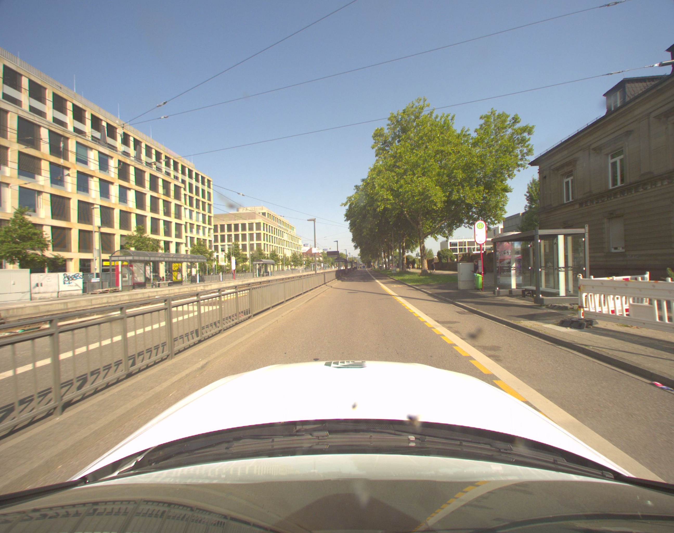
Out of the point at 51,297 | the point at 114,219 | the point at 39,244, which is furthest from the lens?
the point at 114,219

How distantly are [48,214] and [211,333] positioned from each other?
40.1 metres

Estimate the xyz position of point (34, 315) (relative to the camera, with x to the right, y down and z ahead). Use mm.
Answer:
(-12843, 2093, 10553)

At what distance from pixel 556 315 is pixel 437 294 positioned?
628 cm

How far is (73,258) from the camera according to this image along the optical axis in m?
31.4

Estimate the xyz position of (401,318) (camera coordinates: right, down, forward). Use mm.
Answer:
(1799, 1585, 7554)

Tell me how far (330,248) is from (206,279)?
2407 cm

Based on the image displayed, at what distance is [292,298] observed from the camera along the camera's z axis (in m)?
10.6

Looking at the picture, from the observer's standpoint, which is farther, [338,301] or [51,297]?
[51,297]

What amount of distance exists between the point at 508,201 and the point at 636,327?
90.6ft

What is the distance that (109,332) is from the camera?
5.80m

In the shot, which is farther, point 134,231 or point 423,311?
point 134,231

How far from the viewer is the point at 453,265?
42605 millimetres

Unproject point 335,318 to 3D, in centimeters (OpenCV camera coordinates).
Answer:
(-20, 161, 762)

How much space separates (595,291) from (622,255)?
14.1 meters

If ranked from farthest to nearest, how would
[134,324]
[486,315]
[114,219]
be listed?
[114,219], [486,315], [134,324]

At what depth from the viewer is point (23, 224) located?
22153mm

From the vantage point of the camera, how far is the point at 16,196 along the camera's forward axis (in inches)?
1040

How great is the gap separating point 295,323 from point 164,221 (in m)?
51.3

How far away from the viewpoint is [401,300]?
11.9 m

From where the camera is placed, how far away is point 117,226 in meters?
37.3

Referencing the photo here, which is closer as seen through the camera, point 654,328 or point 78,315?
point 654,328

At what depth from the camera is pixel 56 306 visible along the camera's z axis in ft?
36.9
